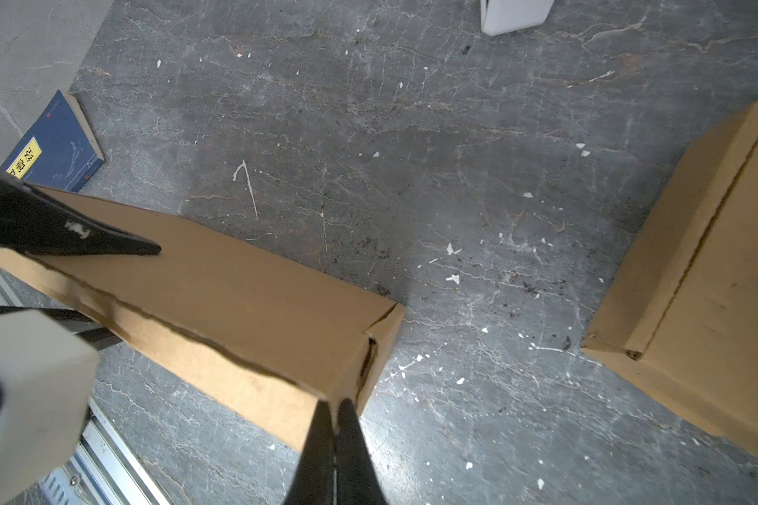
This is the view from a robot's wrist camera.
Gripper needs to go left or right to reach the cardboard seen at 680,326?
Right.
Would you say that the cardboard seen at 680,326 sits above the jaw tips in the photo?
Yes.
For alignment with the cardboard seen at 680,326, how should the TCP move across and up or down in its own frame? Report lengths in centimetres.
In gripper coordinates, pointing the fingers straight at the cardboard seen at 680,326 calls for a shift of 20.2 centimetres right and 2.8 centimetres down.
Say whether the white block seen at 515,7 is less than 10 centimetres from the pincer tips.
no
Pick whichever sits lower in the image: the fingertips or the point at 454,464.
In the image, the point at 454,464 appears lower than the fingertips.
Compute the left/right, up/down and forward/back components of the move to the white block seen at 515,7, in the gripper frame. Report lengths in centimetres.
Shift 14.6 centimetres right, 14.1 centimetres up and 22.3 centimetres forward.
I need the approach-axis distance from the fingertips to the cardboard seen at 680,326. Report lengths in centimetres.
Around 6.8 centimetres forward.
